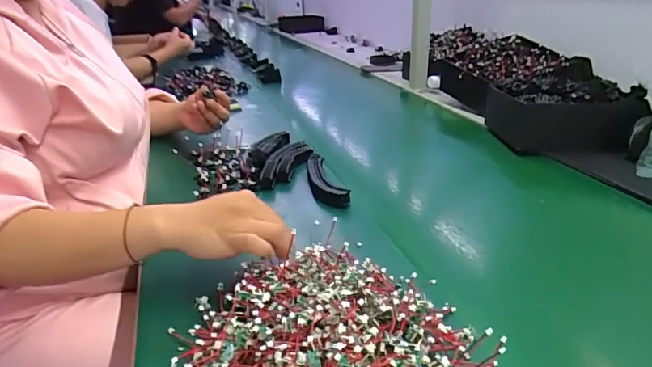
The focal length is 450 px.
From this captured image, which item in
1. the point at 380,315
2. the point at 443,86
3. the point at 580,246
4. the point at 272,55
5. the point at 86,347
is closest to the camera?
the point at 380,315

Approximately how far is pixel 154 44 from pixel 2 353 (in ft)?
4.706

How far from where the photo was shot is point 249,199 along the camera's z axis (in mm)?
479

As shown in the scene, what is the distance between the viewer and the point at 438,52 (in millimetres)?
1391

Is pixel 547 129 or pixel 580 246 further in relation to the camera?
pixel 547 129

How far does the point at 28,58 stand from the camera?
2.006ft

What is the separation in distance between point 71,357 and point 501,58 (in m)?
1.052

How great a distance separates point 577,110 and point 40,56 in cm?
89.1

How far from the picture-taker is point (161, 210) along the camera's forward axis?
48.2cm

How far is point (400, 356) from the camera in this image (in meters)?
0.345

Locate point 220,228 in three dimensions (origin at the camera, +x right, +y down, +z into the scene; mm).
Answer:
(-108, 46, 460)

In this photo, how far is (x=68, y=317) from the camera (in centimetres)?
64.0

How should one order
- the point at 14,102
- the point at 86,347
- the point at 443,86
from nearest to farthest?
1. the point at 14,102
2. the point at 86,347
3. the point at 443,86

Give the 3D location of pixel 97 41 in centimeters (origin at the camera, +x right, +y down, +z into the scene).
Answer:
(-42.2, -26.2, 83.5)

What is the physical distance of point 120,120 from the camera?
26.40 inches

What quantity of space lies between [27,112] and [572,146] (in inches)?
36.48

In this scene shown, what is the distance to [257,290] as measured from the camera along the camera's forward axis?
41.6 cm

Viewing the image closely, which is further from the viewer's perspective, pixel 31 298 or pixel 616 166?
pixel 616 166

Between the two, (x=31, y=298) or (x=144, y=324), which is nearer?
(x=144, y=324)

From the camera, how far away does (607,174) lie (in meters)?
0.829

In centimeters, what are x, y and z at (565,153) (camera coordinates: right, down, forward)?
(47.9, -5.9, 90.6)

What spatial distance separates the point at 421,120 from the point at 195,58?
3.421 ft

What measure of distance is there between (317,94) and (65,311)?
1755 mm
